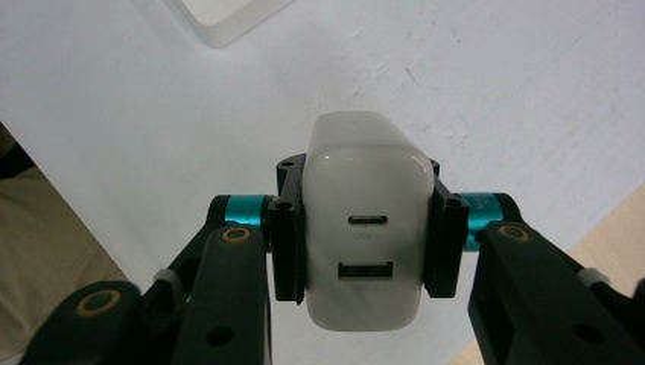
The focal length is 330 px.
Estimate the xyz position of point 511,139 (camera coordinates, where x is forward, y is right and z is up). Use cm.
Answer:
(24.9, 14.4, 3.3)

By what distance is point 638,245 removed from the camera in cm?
26.0

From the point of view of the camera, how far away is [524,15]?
0.257 meters

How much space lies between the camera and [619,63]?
0.266 metres

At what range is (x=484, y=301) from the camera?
0.239 ft

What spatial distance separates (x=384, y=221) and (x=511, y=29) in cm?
24.8

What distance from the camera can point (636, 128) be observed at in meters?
0.265

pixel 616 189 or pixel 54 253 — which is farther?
pixel 54 253

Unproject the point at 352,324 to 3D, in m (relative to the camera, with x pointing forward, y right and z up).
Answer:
(0.097, 0.009, -0.042)

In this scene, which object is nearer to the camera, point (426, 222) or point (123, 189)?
point (426, 222)

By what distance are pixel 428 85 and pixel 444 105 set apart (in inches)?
0.75

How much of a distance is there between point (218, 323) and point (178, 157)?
0.613ft

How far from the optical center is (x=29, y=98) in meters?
0.207

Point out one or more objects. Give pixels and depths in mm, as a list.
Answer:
- white charger (364, 221): 88 mm

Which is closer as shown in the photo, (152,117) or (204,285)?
(204,285)

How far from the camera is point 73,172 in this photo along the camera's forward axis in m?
0.208

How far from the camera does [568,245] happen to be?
0.251 m

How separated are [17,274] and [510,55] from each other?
1.513 feet
